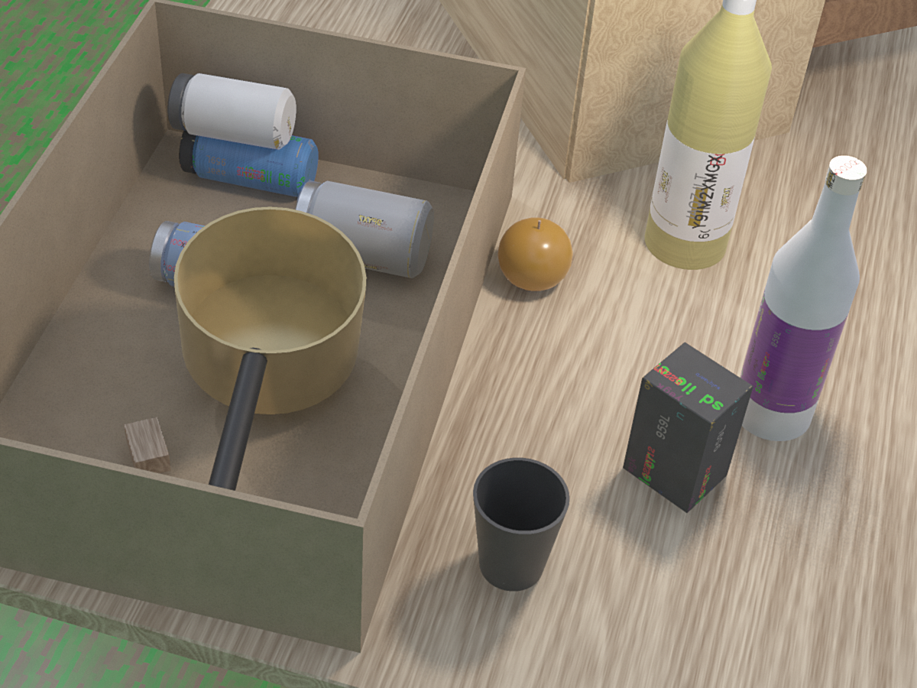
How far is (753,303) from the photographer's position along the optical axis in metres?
1.556

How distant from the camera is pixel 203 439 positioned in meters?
1.384

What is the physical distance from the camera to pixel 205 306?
1.435 metres

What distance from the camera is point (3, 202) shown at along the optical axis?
2.935 metres

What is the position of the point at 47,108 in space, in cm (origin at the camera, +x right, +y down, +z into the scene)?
(-85.4, -49.0, 314.6)

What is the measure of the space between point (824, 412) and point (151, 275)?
2.197ft

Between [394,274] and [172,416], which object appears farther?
[394,274]

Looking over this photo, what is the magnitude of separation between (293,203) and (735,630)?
0.661m

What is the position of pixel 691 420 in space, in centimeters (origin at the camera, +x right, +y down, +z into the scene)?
(19.9, 6.5, 128.8)

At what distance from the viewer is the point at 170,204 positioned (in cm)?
160.5

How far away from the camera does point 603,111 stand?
5.304 feet

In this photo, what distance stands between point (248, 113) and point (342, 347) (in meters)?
0.322

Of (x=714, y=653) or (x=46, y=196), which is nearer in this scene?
(x=714, y=653)

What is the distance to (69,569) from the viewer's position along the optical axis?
125.6cm

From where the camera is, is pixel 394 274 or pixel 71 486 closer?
pixel 71 486

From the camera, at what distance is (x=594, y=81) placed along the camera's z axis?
1581 mm

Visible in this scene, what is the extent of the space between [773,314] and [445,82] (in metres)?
0.441
